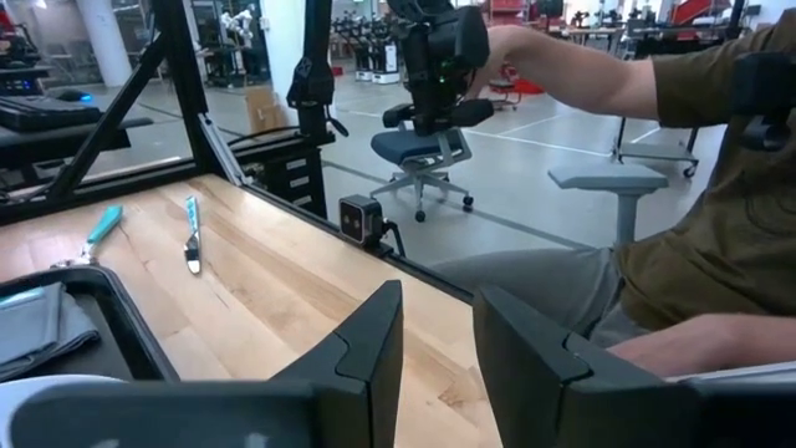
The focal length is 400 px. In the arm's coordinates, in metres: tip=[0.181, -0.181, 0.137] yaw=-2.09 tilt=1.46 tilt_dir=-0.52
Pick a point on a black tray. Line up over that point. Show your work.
Black tray: at (126, 356)
Where the gripper would land: below the image
Error right in the image ~ -0.228 m
Error up in the image ~ 0.143 m
Image right, in the arm's axes = (cos(yaw), sin(yaw)) = (cos(-2.09), sin(-2.09)) = (-0.496, -0.868)
Image up, in the arm's axes = (-sin(yaw), cos(yaw)) = (0.868, -0.496)
Move = error right * image right + error up * image up = -0.228 * (-0.496, -0.868) + 0.143 * (0.868, -0.496) = (0.237, 0.127) m
Target = tip + move = (0.181, -0.181) + (0.237, 0.127) = (0.418, -0.054) m
Length of the move = sqrt(0.237**2 + 0.127**2) = 0.269 m
Lined up before the move (within 0.02 m)? 0.269 >= 0.02, so no
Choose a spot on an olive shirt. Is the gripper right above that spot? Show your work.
Olive shirt: at (714, 266)
Where the gripper would land: below the image
Error right in the image ~ 0.309 m
Error up in the image ~ 0.262 m
Image right, in the arm's axes = (cos(yaw), sin(yaw)) = (cos(-2.09), sin(-2.09)) = (-0.496, -0.868)
Image up, in the arm's axes = (-sin(yaw), cos(yaw)) = (0.868, -0.496)
Move = error right * image right + error up * image up = 0.309 * (-0.496, -0.868) + 0.262 * (0.868, -0.496) = (0.074, -0.398) m
Target = tip + move = (0.181, -0.181) + (0.074, -0.398) = (0.255, -0.579) m
Length of the move = sqrt(0.074**2 + (-0.398)**2) = 0.405 m
Lined up (within 0.02 m)? 0.405 >= 0.02, so no
